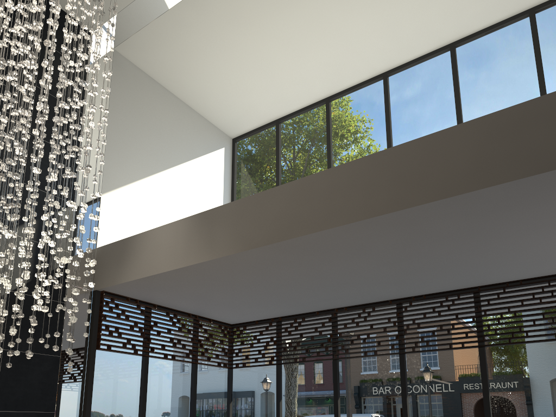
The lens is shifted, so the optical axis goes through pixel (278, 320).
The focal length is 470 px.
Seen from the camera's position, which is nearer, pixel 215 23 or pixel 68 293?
pixel 68 293

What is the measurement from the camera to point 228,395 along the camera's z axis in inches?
267

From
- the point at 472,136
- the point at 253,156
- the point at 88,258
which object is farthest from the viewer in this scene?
the point at 253,156

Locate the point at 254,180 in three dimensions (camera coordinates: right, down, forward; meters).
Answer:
(-0.36, -2.18, 7.27)

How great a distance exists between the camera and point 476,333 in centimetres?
500

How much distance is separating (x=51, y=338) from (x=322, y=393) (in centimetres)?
319

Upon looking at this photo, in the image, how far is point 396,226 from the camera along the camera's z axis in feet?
11.5

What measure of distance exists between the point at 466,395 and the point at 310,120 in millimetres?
4430

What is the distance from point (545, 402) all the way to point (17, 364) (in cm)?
507

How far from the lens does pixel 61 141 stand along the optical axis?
11.3 ft

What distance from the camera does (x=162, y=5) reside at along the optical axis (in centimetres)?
523

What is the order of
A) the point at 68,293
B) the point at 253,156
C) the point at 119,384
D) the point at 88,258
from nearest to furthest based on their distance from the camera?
the point at 88,258
the point at 68,293
the point at 119,384
the point at 253,156

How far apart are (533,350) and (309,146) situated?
409 cm

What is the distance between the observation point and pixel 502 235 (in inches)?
145

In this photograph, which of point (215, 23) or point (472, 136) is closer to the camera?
point (472, 136)

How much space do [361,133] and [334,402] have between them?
360 cm

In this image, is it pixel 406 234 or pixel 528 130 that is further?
pixel 406 234

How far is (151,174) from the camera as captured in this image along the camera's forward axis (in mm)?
6101

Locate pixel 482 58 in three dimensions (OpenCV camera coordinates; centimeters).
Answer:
(241, -310, 553)

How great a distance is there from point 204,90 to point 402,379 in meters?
4.77

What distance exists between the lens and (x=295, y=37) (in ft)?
18.6

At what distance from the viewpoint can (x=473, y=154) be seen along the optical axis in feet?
9.88

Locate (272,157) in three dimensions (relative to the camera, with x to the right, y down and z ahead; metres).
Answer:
(-0.08, -2.50, 7.14)
